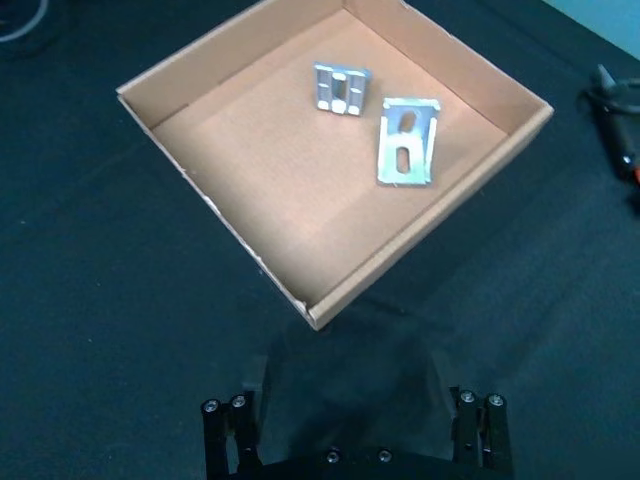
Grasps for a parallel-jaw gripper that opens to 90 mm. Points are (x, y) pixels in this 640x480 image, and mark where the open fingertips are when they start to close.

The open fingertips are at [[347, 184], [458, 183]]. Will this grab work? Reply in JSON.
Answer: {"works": false, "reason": "blocked"}

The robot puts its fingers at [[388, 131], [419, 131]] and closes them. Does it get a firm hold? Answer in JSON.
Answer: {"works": false, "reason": "too_narrow"}

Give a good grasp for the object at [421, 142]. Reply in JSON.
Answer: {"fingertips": [[361, 142], [447, 146]]}

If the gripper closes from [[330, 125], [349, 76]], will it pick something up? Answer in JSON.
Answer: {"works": true}

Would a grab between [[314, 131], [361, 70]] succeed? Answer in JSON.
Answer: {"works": true}

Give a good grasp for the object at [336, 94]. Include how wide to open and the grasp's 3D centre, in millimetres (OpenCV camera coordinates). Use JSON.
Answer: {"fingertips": [[304, 91], [377, 104]], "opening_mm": 54, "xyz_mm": [16, -103, 284]}

